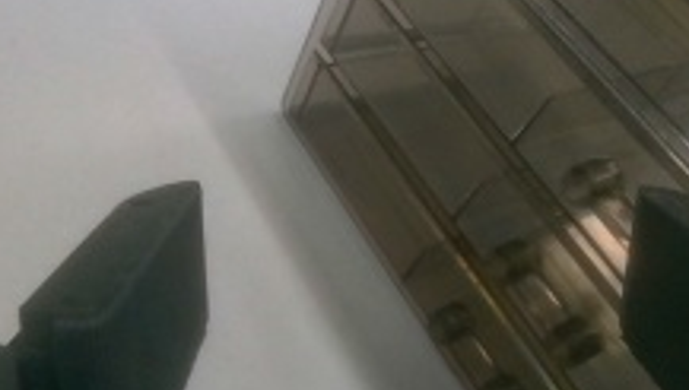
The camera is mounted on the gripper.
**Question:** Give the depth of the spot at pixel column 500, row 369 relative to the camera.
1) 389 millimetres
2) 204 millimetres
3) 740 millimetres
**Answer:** 2)

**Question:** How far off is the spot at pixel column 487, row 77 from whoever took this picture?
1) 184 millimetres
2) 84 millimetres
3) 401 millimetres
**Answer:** 1)

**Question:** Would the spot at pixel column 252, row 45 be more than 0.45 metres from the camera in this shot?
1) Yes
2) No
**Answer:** 2)

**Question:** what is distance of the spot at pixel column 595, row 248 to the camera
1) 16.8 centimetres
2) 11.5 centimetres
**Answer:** 1)

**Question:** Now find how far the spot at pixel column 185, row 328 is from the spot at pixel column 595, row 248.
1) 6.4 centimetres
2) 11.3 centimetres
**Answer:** 2)

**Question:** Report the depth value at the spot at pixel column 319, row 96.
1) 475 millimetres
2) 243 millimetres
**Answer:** 2)

